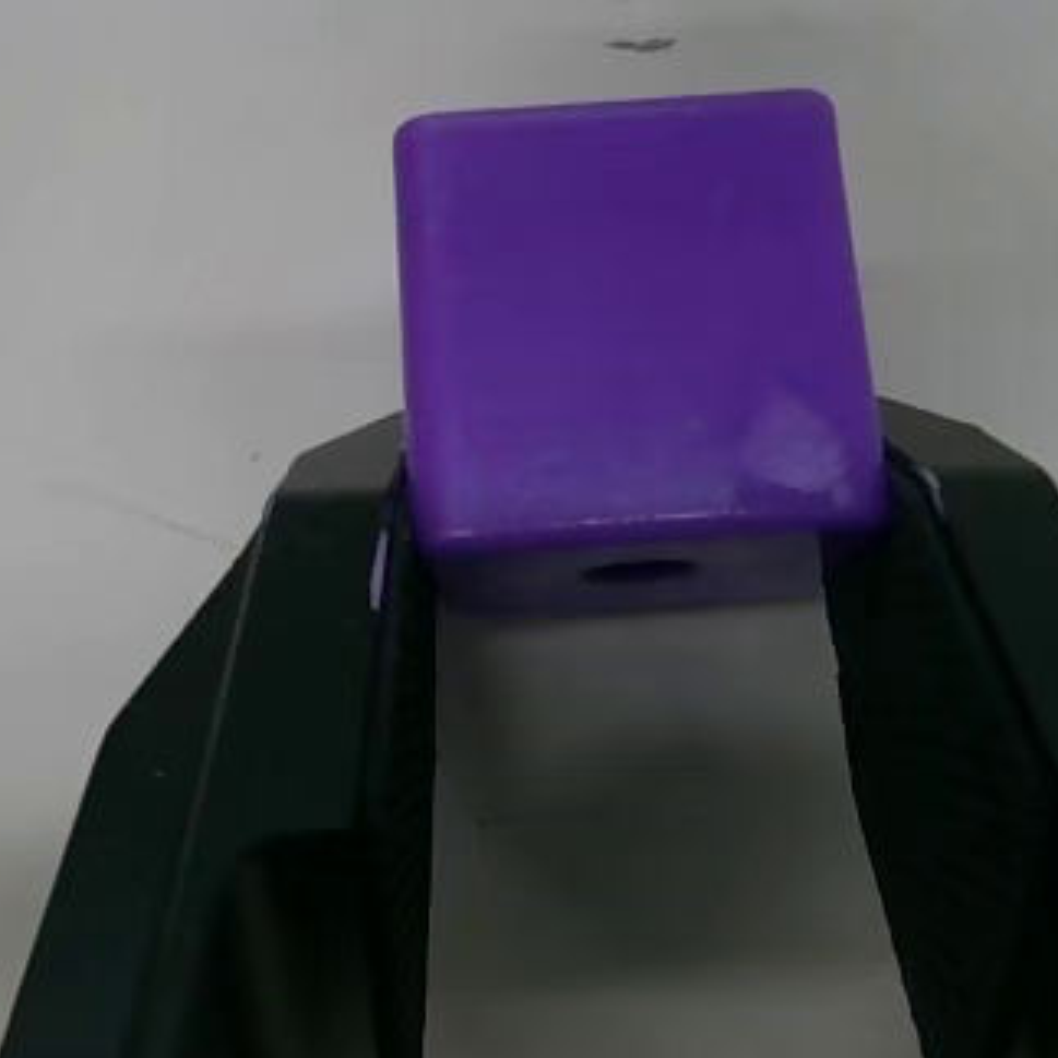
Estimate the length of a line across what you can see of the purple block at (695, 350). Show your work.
Physical size ≈ 2.7 cm
Edge pixels: (409, 369), (863, 339)
Size in pixels = √((863 - 409)² + (369 - 339)²) = 455 px
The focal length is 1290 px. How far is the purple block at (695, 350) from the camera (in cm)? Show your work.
Distance from the camera = focal length · physical size / size in pixels = 1290 · 2.7 / 455 = 7.7 cm
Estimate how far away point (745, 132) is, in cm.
8.1
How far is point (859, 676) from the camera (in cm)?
8.5
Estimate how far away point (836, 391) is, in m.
0.076
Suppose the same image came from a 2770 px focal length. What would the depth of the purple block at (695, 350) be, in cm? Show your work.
Distance from the camera = focal length · physical size / size in pixels = 2770 · 2.7 / 455 = 16.4 cm
